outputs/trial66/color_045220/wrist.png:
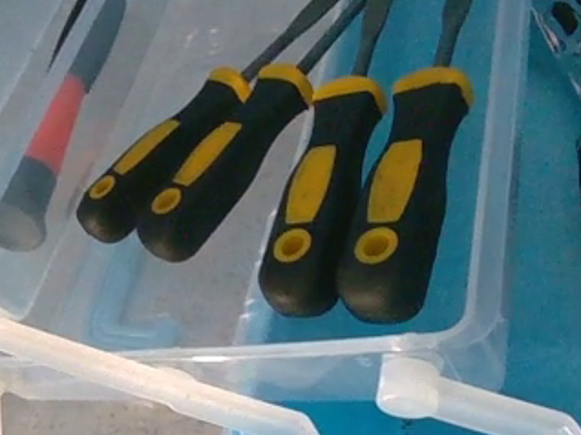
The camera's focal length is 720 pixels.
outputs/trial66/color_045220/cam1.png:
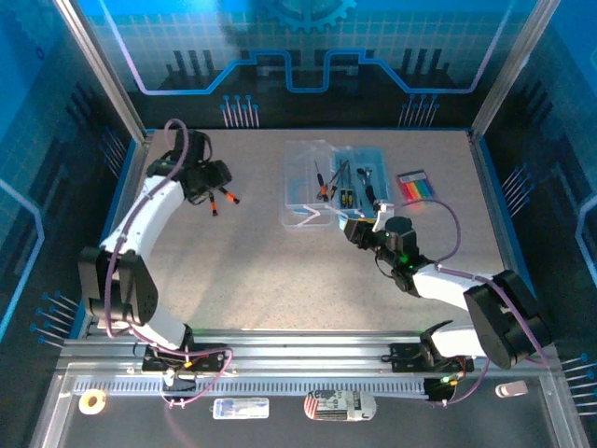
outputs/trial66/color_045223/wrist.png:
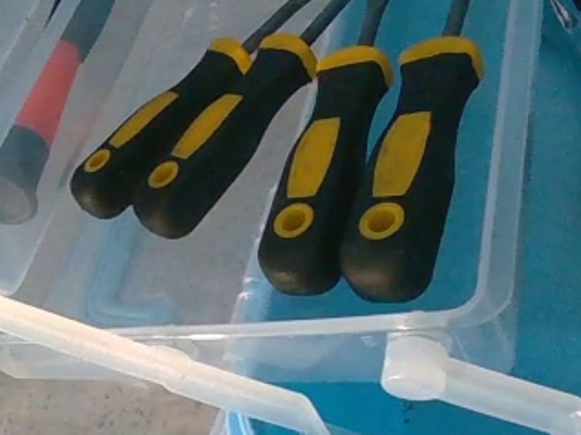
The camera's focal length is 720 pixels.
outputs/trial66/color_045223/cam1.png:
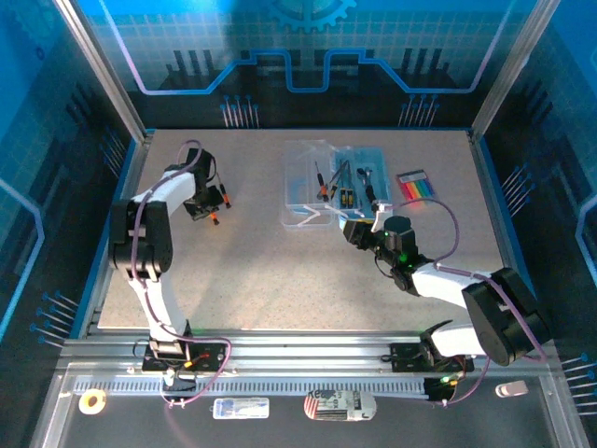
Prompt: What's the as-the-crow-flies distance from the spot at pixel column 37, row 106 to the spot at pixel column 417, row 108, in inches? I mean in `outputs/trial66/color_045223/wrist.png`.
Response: roughly 3.1 in

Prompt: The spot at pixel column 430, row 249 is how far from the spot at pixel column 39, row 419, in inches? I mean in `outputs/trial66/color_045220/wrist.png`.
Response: roughly 8.0 in

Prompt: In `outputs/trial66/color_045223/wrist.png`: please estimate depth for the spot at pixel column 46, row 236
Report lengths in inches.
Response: roughly 5.7 in

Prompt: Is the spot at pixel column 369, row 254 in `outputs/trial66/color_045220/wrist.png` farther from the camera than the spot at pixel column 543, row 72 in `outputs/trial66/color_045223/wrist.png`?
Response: nope

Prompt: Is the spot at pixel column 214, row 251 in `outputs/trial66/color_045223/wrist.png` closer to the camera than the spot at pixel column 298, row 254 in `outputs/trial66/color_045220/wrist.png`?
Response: nope

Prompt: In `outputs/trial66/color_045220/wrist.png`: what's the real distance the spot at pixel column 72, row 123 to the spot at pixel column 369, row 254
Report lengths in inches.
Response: roughly 3.0 in

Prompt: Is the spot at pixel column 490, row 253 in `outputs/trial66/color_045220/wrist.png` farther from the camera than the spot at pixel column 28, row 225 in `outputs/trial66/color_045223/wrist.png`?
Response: nope

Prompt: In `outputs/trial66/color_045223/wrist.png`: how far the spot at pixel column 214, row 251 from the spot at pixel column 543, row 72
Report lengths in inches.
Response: roughly 5.1 in

